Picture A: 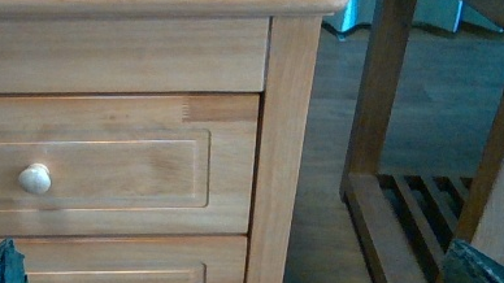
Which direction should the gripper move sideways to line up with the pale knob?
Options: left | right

left

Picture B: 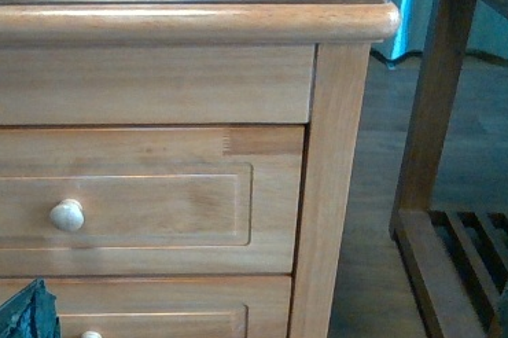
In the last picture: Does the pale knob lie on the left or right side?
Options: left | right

left

